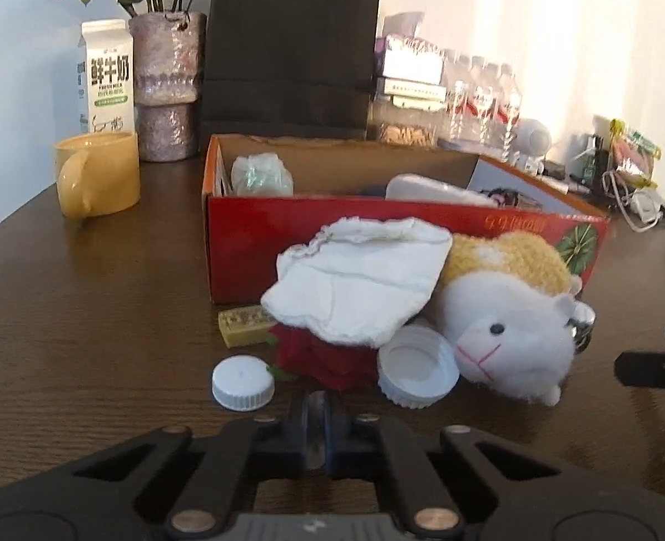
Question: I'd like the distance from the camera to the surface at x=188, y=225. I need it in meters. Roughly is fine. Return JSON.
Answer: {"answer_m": 0.38}

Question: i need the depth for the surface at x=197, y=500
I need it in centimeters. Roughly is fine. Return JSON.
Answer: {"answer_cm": 6}

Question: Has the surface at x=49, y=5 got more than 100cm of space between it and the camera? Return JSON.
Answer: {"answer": false}

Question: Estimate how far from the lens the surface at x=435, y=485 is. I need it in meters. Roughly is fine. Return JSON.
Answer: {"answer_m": 0.07}

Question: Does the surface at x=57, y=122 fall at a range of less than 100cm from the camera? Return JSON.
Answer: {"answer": true}

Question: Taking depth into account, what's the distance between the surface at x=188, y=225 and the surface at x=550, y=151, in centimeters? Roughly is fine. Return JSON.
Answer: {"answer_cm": 80}

